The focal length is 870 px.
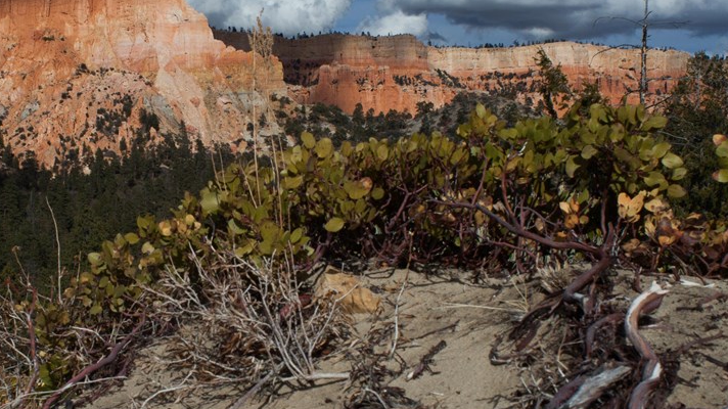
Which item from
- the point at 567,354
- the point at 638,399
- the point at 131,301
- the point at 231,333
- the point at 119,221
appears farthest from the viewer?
the point at 119,221

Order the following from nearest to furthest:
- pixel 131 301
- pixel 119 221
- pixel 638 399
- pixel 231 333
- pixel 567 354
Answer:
pixel 638 399
pixel 567 354
pixel 231 333
pixel 131 301
pixel 119 221

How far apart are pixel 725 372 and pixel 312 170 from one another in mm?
2369

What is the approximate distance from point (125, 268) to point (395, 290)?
1.56m

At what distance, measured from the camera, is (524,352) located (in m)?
3.54

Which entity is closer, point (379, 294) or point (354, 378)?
point (354, 378)

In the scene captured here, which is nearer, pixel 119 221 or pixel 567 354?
pixel 567 354

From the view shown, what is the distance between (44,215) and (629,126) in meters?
54.6

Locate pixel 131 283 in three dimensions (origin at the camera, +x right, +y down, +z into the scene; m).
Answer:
(-1.34, 0.46, 4.83)

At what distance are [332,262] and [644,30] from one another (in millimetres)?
10797

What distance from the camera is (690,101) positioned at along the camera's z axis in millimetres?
25021

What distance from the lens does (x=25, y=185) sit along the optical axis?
74.3 m

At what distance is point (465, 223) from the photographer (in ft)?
15.5

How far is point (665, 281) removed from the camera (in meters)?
4.04

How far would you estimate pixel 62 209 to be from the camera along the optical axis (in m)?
54.2

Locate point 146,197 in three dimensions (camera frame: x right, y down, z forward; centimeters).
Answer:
(-1494, -45, 5818)

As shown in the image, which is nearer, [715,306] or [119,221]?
[715,306]

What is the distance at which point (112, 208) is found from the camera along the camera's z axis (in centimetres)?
5181

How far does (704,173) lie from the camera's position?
1053 cm

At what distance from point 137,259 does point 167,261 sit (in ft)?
2.91

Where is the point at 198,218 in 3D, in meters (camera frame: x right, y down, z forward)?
(-0.97, 0.08, 4.97)

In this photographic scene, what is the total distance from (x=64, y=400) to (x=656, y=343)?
2.86m

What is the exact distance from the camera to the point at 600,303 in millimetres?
3629
